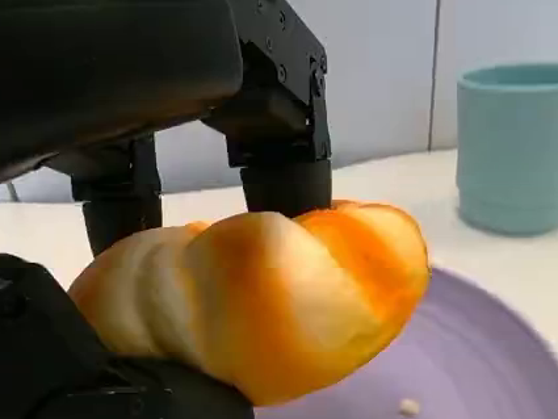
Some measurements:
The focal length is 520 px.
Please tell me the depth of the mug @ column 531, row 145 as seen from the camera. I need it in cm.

31.5 centimetres

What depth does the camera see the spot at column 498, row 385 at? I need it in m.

0.213 metres

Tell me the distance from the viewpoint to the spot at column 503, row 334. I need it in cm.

22.7 centimetres

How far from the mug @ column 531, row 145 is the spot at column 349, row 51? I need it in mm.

191 millimetres

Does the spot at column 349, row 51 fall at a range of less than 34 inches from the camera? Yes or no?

Yes

